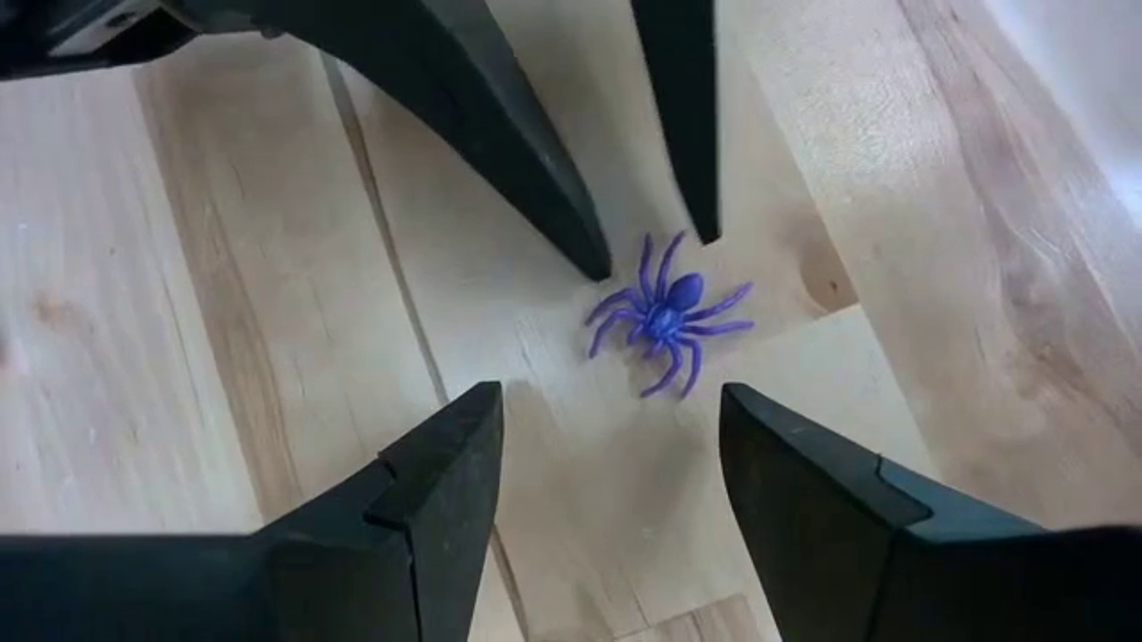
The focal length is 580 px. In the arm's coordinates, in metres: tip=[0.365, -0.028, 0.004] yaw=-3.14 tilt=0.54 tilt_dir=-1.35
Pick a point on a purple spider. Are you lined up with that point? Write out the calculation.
Purple spider: pixel (670, 321)
Going straight down, the gripper lands at: (622, 414)
Offset right in the picture ≈ 0.009 m
Offset up in the picture ≈ 0.019 m
Picture right, in the arm's axes = (cos(yaw), sin(yaw)) = (cos(-3.14), sin(-3.14)) = (-1.000, -0.002)
Picture up, in the arm's axes = (-sin(yaw), cos(yaw)) = (0.002, -1.000)
Move = offset right × picture right + offset up × picture up = 0.009 × (-1.000, -0.002) + 0.019 × (0.002, -1.000) = (-0.009, -0.019) m
Target = tip + move = (0.365, -0.028) + (-0.009, -0.019) = (0.356, -0.047) m
Distance to move = √((-0.009)² + (-0.019)²) = 0.021 m
Lined up (within 0.02 m)? 0.021 ≥ 0.02, so no
